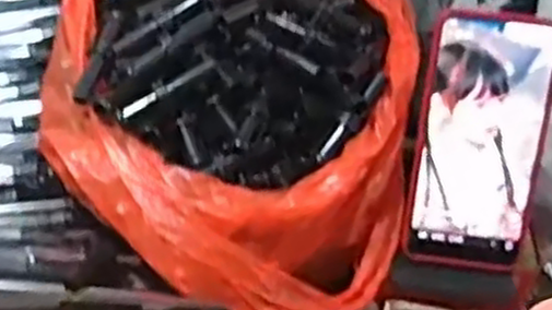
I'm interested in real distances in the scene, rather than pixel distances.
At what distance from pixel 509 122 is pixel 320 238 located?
14.0 cm

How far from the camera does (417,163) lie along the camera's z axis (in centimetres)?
53.8

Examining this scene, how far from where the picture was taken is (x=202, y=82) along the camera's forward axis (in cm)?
55.5

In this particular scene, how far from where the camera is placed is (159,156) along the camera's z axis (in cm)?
52.8

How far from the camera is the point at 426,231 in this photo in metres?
0.545

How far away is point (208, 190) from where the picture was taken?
20.39 inches

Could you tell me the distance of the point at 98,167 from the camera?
525 millimetres

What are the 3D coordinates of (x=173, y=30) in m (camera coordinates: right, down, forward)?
(-0.068, -0.083, 0.543)

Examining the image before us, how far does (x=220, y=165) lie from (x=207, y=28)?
3.63 inches

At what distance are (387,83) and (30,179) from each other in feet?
0.858

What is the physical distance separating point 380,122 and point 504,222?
10.3 centimetres

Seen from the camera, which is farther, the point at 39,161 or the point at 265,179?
the point at 39,161

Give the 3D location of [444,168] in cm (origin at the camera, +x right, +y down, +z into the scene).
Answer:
(10.8, 0.9, 53.1)

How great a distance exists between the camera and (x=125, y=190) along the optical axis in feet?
1.692

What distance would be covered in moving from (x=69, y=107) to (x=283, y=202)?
16.2cm

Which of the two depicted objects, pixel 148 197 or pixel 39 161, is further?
pixel 39 161

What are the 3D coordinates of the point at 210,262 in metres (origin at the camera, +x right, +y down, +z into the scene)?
(-0.041, 0.068, 0.520)

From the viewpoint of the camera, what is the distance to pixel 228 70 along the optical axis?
1.854ft

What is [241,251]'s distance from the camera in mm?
521

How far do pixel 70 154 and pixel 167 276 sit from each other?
3.98 inches
